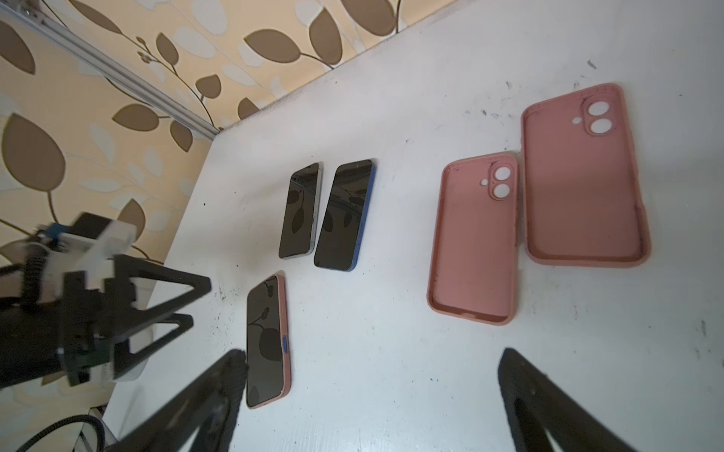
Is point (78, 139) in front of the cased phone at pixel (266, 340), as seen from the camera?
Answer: no
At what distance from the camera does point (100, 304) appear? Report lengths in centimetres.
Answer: Its depth is about 21.1cm.
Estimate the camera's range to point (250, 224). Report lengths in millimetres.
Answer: 491mm or so.
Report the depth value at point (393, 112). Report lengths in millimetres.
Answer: The camera is 376mm from point (393, 112).
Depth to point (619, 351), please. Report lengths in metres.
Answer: It's roughly 0.169m from the lens.
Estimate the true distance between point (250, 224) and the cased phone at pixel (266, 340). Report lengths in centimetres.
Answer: Estimated: 22.8cm.
